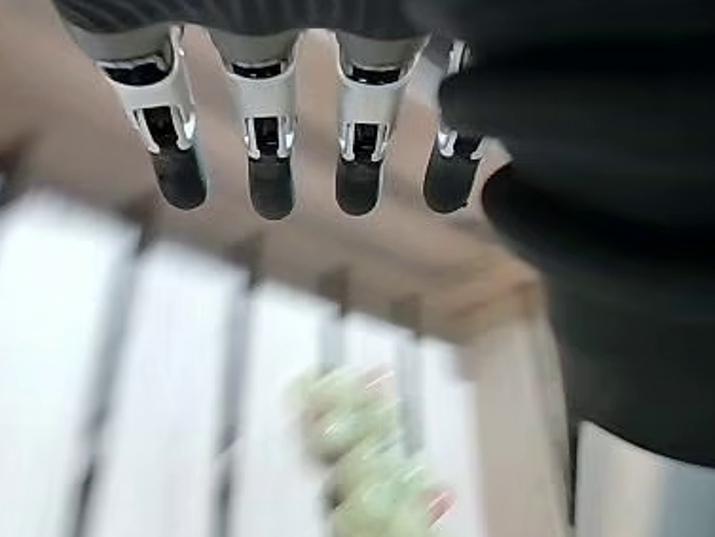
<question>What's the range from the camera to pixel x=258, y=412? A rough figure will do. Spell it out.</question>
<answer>three hundred thirty-three millimetres</answer>
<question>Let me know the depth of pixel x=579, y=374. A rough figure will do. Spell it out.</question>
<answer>sixty-nine millimetres</answer>
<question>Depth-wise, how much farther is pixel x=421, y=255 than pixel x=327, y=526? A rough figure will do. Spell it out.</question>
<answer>one hundred thirty-three millimetres</answer>
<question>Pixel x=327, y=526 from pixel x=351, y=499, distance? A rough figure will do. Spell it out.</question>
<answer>twenty-one millimetres</answer>
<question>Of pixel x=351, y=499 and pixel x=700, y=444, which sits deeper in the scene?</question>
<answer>pixel x=351, y=499</answer>
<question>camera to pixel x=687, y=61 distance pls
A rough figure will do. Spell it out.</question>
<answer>forty-nine millimetres</answer>
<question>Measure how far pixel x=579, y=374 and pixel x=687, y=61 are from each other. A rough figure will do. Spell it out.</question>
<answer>thirty-five millimetres</answer>
